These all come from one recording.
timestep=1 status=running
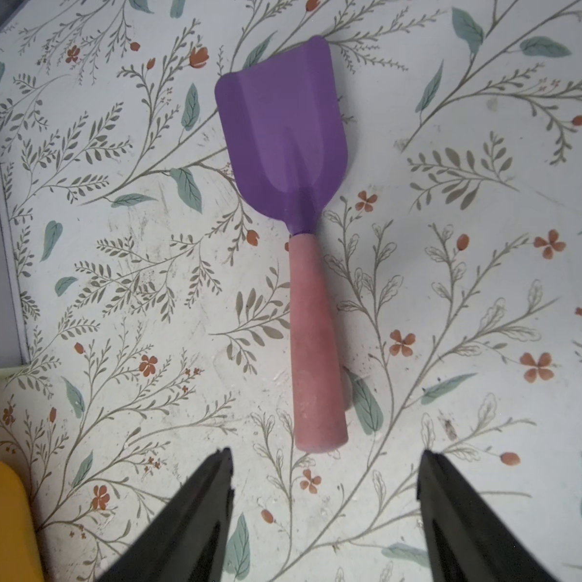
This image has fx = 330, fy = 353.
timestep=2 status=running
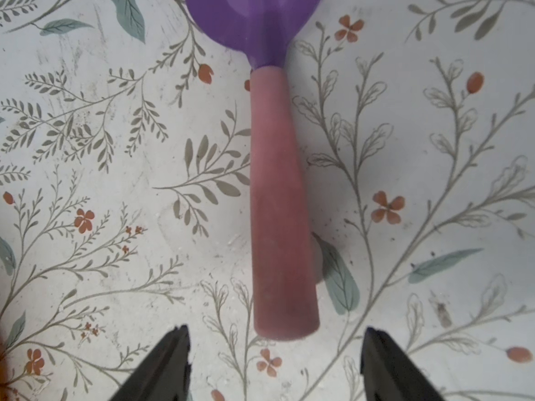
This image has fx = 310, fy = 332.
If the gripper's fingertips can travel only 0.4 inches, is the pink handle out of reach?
yes
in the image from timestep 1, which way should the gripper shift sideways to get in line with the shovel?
left
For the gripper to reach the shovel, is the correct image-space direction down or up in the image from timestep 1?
up
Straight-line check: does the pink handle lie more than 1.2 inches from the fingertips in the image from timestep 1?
yes
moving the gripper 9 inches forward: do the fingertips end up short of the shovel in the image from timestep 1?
no
